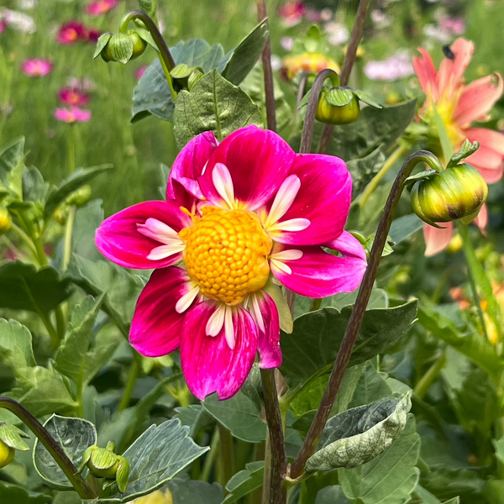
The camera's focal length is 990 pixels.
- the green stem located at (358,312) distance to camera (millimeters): 283
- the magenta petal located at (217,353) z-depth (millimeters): 290
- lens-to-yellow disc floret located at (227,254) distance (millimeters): 285
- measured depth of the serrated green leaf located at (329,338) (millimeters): 305
